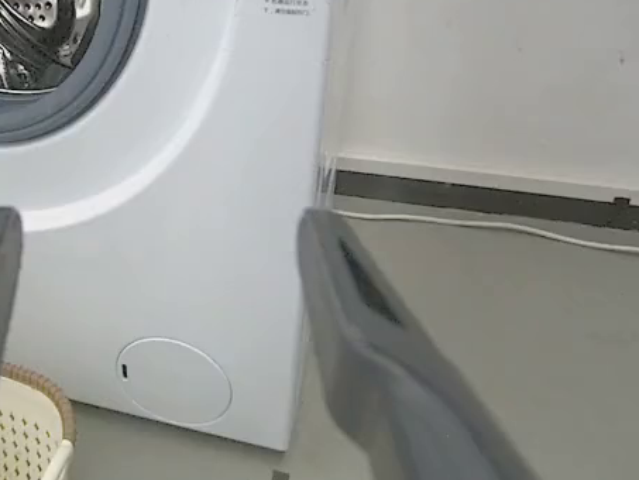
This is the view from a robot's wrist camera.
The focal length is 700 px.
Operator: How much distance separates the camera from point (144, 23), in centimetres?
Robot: 48.0 cm.
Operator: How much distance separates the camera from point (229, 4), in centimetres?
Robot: 46.3 cm.
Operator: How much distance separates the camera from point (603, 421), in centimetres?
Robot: 81.4 cm.
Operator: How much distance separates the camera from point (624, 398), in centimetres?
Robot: 84.6 cm.
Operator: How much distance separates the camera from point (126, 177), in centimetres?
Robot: 54.4 cm.
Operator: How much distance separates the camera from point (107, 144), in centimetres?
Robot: 53.5 cm.
